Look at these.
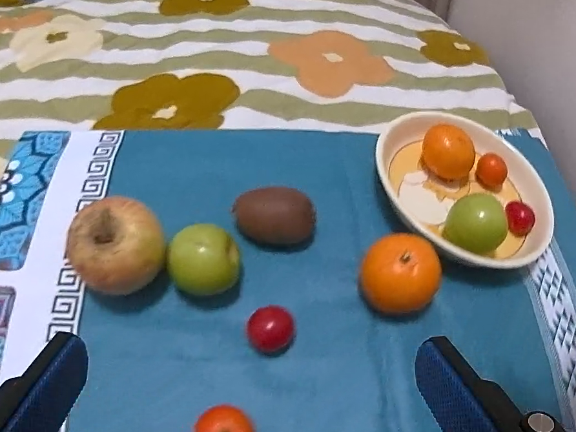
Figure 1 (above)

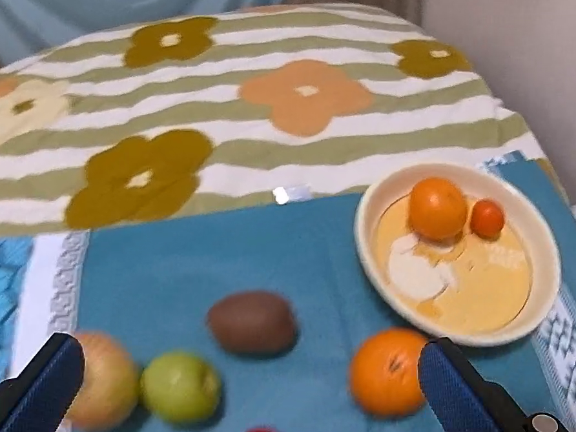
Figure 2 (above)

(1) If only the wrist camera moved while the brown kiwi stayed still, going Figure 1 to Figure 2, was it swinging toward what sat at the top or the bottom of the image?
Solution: The top
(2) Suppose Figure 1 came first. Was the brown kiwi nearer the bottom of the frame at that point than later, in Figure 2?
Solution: No
